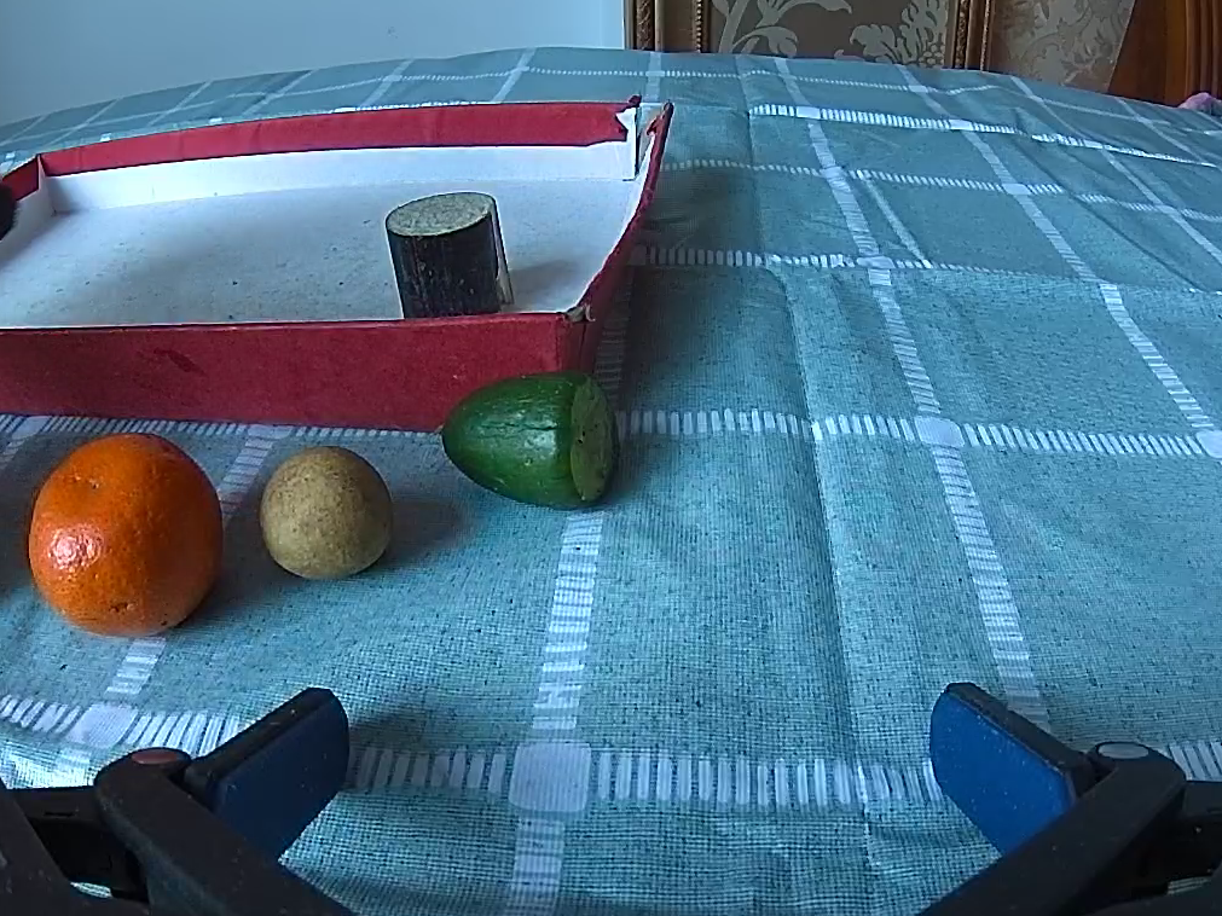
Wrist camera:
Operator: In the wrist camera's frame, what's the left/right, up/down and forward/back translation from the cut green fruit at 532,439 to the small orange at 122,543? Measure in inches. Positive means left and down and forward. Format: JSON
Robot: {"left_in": 3.1, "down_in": 0.8, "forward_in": -1.5}
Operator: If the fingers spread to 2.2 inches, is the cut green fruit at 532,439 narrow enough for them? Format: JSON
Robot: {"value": true}
